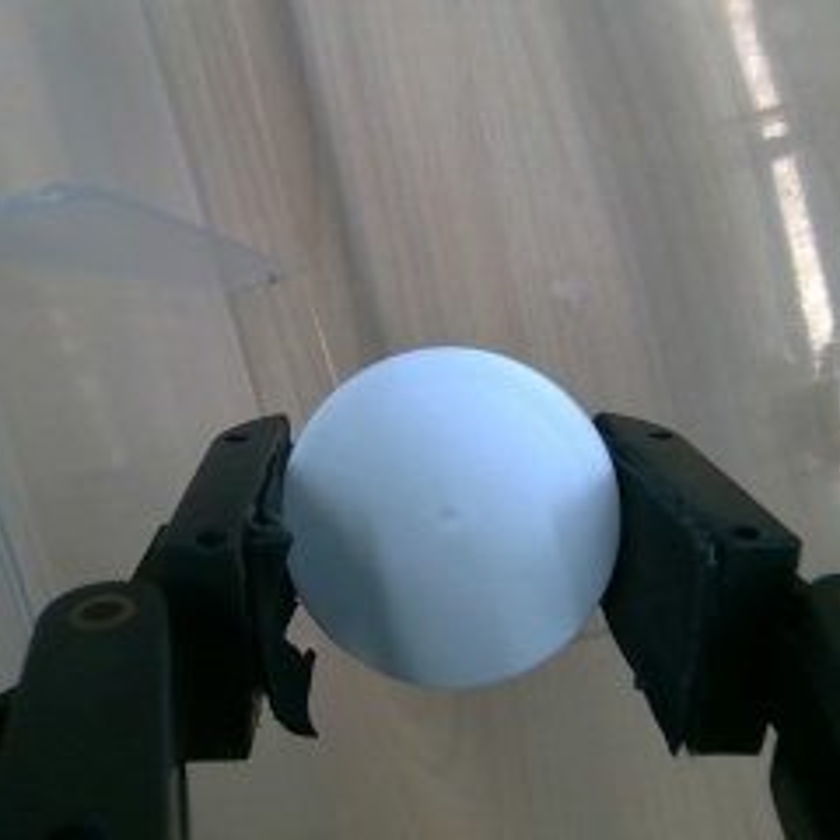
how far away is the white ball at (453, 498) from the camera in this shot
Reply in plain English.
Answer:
In this image, the depth of the white ball at (453, 498) is roughly 0.087 m.
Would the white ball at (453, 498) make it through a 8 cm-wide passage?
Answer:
yes
